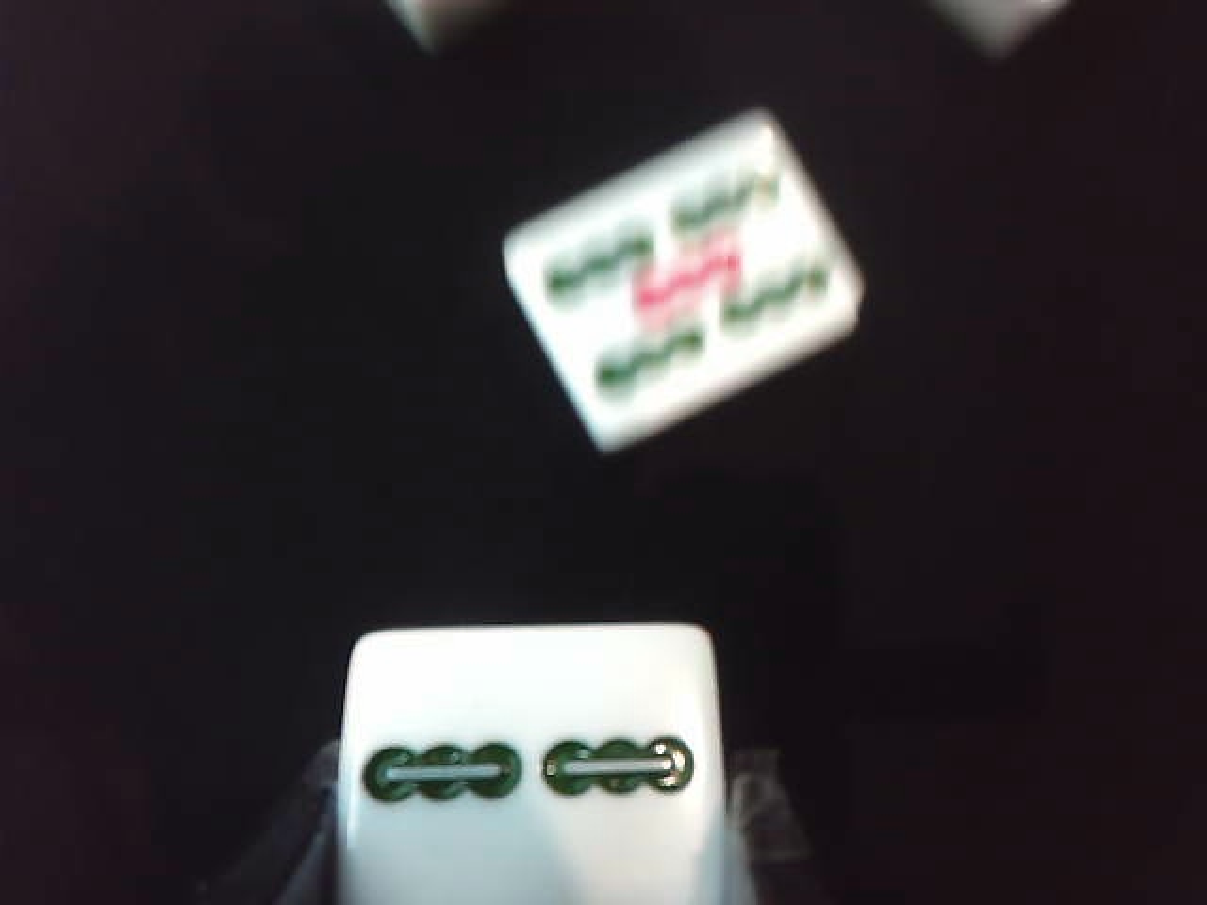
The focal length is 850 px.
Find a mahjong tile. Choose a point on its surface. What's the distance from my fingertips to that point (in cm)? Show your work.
Where the fingertips would meet: at (536, 797), depth ≈ 9.5 cm
Mahjong tile: at (529, 755), depth ≈ 9.5 cm
Ahead = object depth − fingertip depth = 9.5 − 9.5 = 0.0 cm
Right of the fingertips ≈ -0.1 cm
Down from the fingertips ≈ -0.5 cm
Distance = √(ahead² + right² + down²) = √(0.0² + (-0.1)² + (-0.5)²) = 0.5 cm
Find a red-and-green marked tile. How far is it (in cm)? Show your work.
Location: (683, 281)
Edge pixels: (546, 352), (825, 207)
Size in pixels = √((825 − 546)² + (352 − 207)²) = 314 px
True size ≈ 4.6 cm
Distance from the camera = focal length × true size / size in pixels = 850 × 4.6 / 314 = 12.5 cm
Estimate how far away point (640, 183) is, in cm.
12.7
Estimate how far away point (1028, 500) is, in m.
0.147
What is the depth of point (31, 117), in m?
0.144
